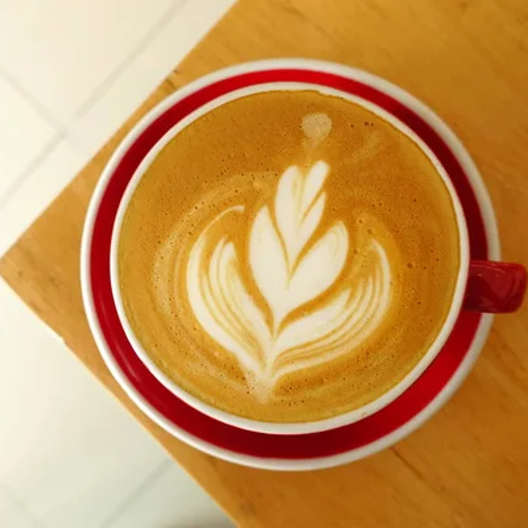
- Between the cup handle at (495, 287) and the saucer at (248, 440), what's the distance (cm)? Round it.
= 10
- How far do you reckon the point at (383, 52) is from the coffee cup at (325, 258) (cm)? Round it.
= 9
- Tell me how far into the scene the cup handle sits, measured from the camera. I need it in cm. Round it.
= 33
